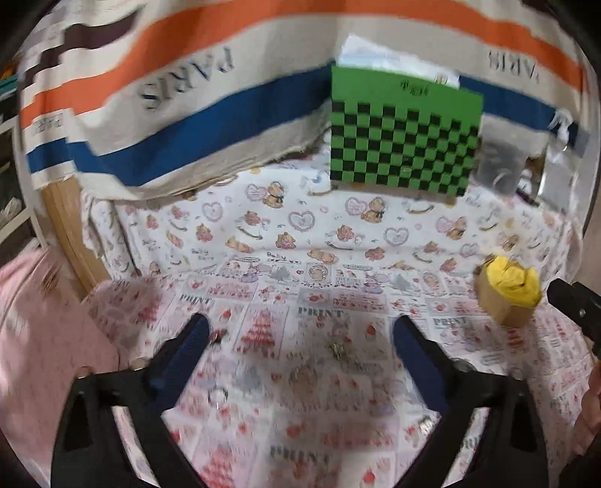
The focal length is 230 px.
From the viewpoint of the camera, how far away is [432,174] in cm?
22.0

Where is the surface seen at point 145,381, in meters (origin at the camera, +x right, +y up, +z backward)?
(-0.054, -0.046, -0.058)

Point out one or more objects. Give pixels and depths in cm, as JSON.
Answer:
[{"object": "patterned cloth", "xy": [301, 240], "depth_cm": 32.4}]

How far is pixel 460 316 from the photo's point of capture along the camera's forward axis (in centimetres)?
24.5

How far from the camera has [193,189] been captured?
0.304 meters

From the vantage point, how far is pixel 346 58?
19.0 centimetres

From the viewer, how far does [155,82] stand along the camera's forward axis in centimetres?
16.8

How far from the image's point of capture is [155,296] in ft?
0.974

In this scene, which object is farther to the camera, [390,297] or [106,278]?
[106,278]

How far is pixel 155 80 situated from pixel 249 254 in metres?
0.286

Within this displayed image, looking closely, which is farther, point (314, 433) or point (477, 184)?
point (477, 184)

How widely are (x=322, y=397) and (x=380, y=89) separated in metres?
0.300

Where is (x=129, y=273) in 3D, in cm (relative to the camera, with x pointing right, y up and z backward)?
(-38.7, -5.1, -42.1)

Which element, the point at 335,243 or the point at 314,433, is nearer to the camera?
the point at 314,433

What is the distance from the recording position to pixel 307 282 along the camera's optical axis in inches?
12.28

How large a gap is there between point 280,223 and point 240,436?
26.1cm

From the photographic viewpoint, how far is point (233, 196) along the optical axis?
0.980 ft

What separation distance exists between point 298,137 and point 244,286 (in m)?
0.217
